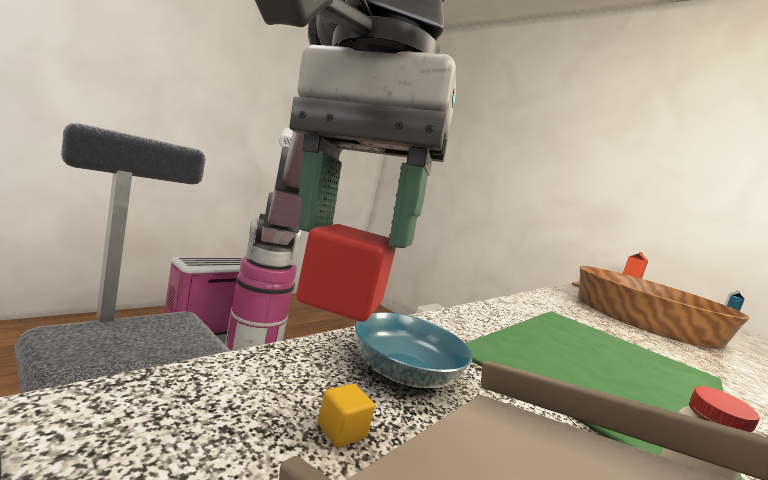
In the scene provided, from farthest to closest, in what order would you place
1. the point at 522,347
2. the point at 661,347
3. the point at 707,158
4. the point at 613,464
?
1. the point at 707,158
2. the point at 661,347
3. the point at 522,347
4. the point at 613,464

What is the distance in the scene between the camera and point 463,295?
3.100 metres

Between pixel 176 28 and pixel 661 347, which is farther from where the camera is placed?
pixel 176 28

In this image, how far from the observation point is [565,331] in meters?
0.971

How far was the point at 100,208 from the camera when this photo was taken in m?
2.144

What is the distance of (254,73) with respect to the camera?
8.431 feet

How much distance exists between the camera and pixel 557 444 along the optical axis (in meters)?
0.271

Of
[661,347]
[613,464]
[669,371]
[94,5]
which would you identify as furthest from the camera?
[94,5]

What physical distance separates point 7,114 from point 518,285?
126.73 inches

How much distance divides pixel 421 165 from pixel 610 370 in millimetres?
789

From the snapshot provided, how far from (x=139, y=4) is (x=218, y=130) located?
0.771 meters

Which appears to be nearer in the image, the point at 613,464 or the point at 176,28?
the point at 613,464

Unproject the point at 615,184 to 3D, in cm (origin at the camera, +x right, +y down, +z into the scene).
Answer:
(154.2, -37.0, 240.0)

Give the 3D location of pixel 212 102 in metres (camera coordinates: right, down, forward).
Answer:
(-1.154, -0.925, 2.424)

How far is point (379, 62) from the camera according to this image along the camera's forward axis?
21.0 centimetres

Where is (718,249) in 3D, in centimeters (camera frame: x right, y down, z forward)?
(191.2, 5.4, 206.0)

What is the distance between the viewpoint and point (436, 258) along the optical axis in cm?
329.2

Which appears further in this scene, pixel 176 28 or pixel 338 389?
pixel 176 28

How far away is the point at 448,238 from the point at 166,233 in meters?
2.192

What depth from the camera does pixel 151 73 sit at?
213.9 cm

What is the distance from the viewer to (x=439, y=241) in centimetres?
327.8

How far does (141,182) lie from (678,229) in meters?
3.314

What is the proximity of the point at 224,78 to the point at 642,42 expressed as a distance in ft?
9.051
